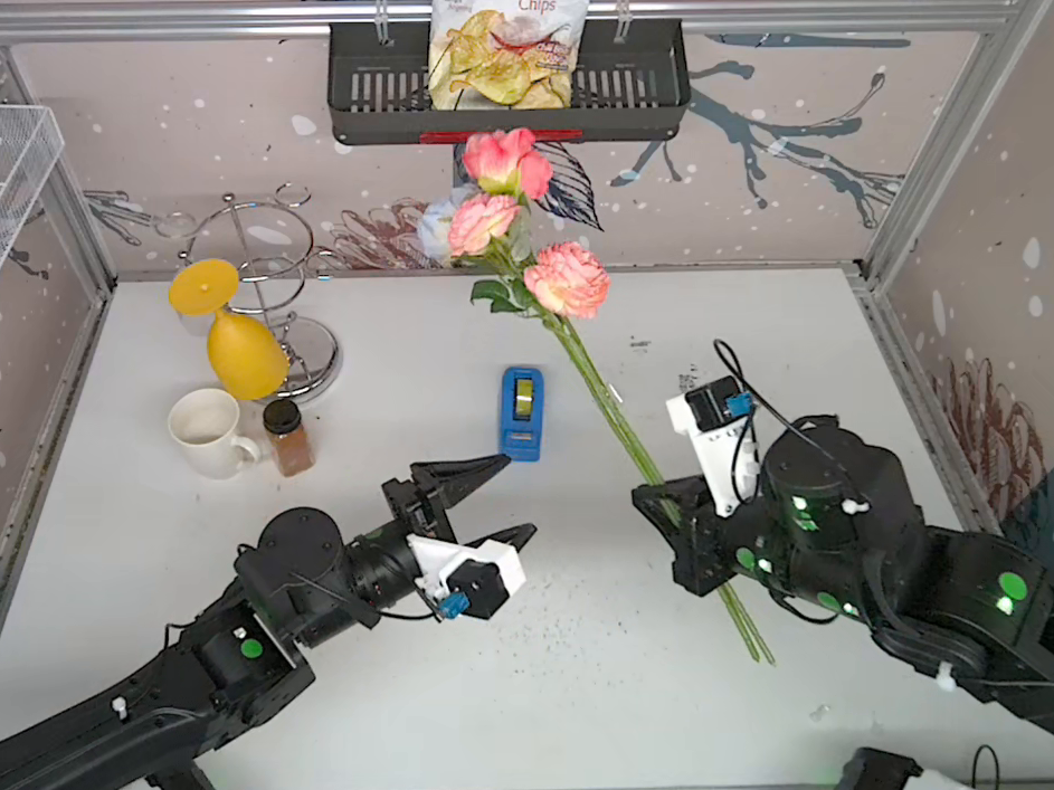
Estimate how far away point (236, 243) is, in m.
0.938
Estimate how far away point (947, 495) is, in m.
1.003
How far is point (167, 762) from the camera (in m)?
0.536
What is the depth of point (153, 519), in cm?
97.9
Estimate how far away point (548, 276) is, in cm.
69.9
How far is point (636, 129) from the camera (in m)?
0.937
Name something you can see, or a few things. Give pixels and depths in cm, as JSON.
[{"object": "chrome wire glass rack", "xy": [266, 235], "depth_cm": 122.5}, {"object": "Chuba cassava chips bag", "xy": [510, 3], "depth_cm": 86.3}, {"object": "white ceramic mug", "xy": [205, 422], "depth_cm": 99.1}, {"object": "yellow plastic wine glass", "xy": [245, 358], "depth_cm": 92.1}]
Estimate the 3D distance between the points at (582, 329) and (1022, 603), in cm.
36.7
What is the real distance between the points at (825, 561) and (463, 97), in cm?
59.8
